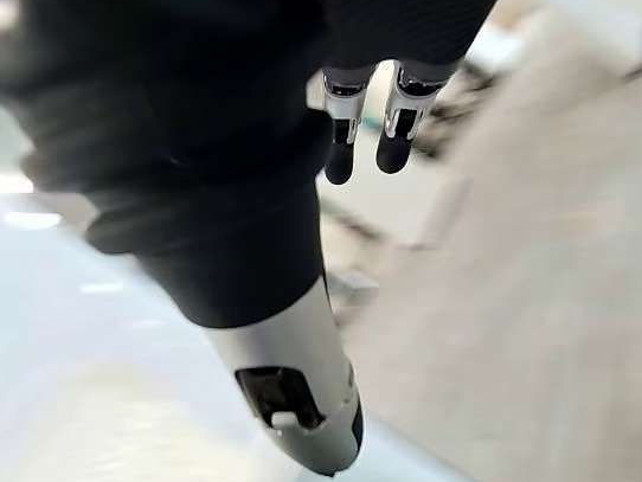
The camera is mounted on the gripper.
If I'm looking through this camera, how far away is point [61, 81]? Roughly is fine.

Roughly 0.05 m from the viewpoint.

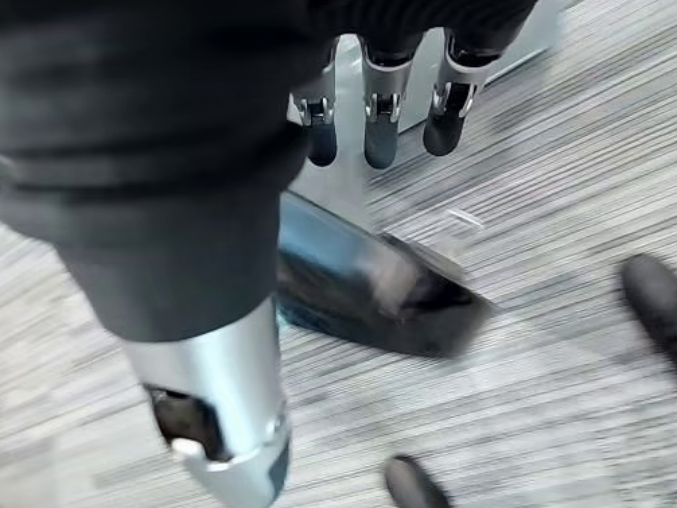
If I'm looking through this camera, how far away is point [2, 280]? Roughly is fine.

Roughly 1.17 m from the viewpoint.

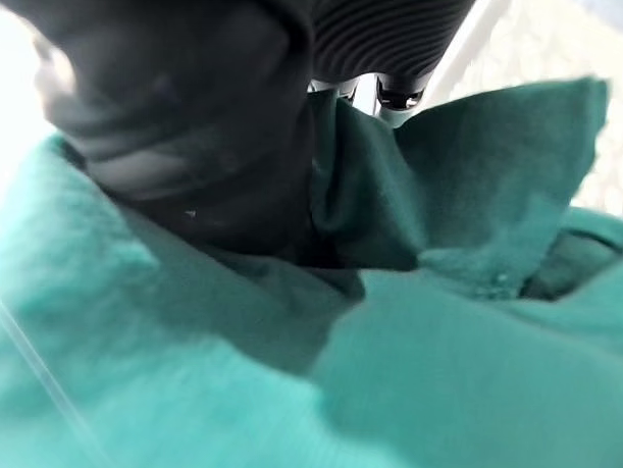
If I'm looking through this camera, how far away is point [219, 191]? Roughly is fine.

Roughly 0.09 m from the viewpoint.

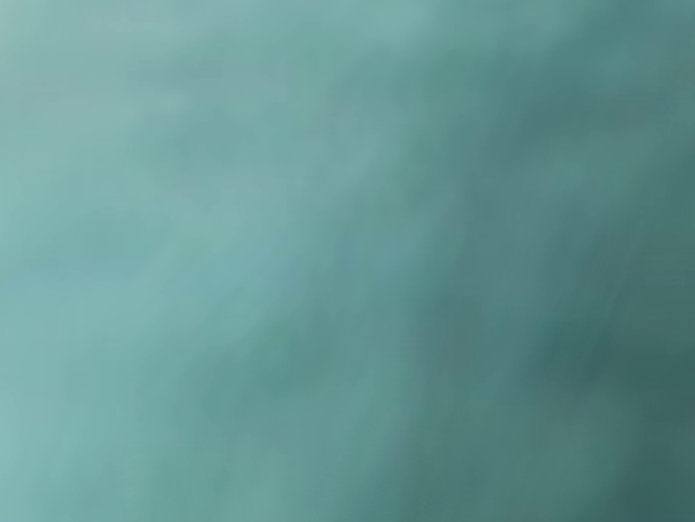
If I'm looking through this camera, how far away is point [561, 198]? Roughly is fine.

Roughly 0.04 m from the viewpoint.

